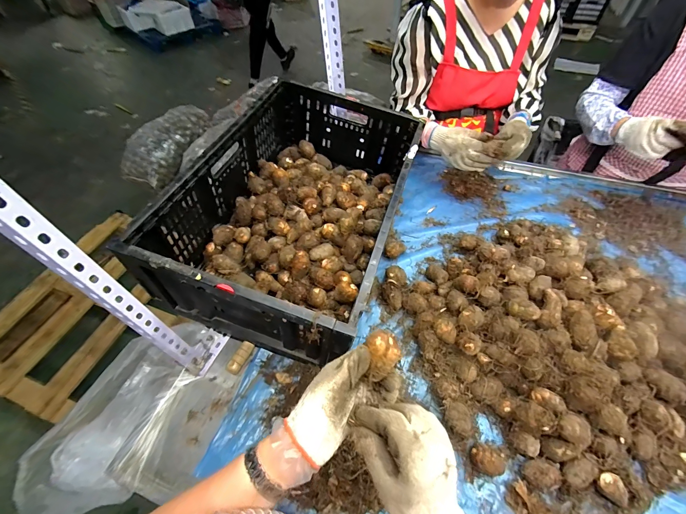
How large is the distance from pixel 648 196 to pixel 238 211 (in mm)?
1107

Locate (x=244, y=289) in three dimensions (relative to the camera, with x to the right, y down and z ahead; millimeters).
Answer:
(-144, 47, 444)

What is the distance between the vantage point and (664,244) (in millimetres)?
746

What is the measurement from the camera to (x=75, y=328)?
1.485 m

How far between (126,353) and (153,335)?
1.166 feet

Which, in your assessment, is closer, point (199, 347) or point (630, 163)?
point (199, 347)

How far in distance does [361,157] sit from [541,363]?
0.654 meters

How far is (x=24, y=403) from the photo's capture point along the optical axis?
53.10 inches

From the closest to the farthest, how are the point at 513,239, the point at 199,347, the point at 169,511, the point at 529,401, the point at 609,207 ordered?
1. the point at 169,511
2. the point at 529,401
3. the point at 199,347
4. the point at 513,239
5. the point at 609,207

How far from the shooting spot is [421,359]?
603mm

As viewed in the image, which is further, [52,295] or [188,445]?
[52,295]

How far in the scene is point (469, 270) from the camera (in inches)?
26.49

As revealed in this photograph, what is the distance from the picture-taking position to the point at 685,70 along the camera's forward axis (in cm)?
70.4

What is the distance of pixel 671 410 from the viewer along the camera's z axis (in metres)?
0.508

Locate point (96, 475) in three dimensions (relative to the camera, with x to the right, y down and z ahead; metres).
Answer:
(-0.552, 0.488, 0.679)

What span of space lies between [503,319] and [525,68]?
28.09 inches

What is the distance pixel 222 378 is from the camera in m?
0.604

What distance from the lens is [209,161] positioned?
0.597 meters

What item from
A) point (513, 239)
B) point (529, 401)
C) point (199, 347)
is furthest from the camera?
point (513, 239)

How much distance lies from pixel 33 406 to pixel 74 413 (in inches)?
36.79

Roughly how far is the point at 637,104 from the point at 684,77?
84 millimetres

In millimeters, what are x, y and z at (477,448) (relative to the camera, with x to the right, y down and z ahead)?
(217, 309, 489)

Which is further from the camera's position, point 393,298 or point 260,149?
point 260,149
